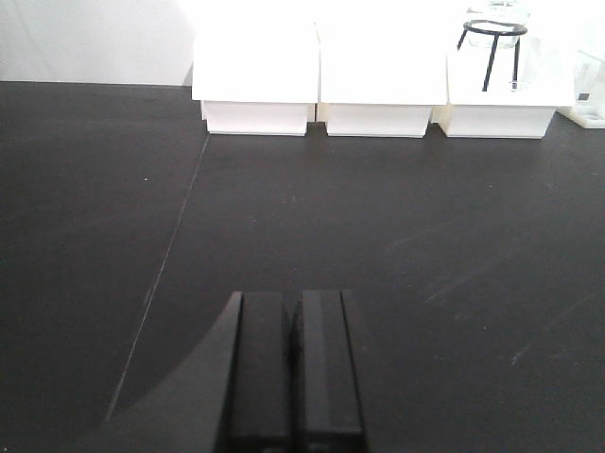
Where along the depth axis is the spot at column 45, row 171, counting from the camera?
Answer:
roughly 52.4 centimetres
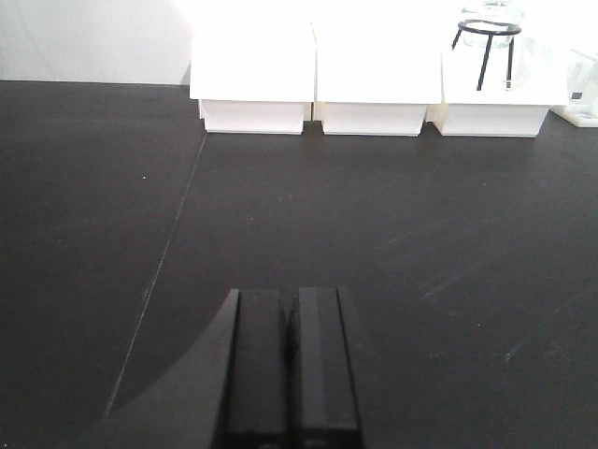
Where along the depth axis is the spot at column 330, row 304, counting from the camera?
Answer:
roughly 10.2 centimetres
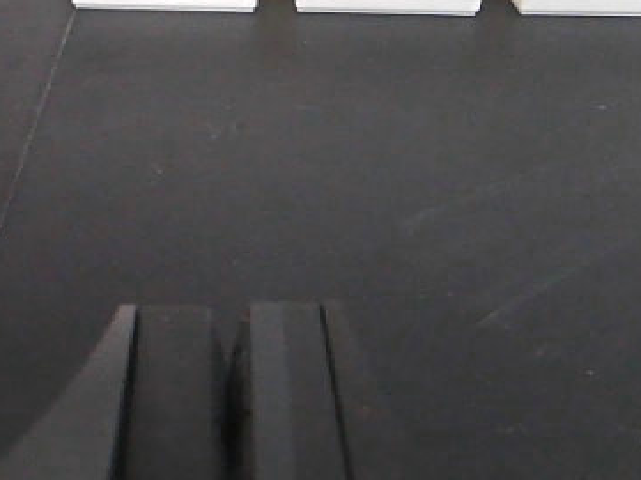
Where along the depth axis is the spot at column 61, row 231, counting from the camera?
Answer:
roughly 39.6 centimetres
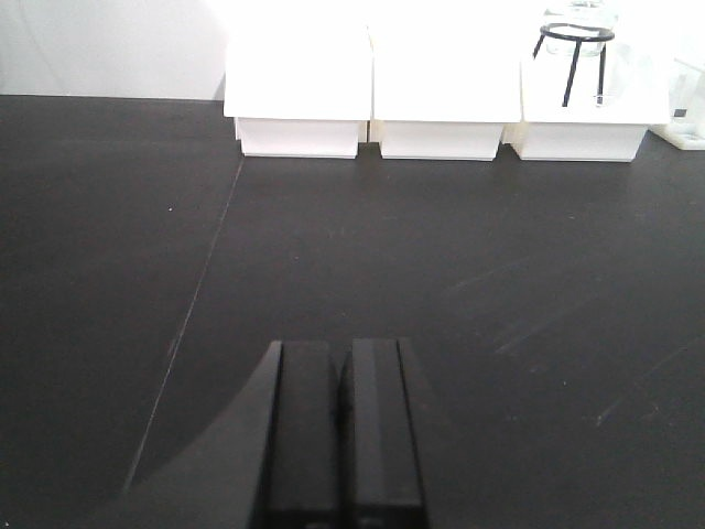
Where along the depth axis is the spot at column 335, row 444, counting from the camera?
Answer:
roughly 8.3 centimetres
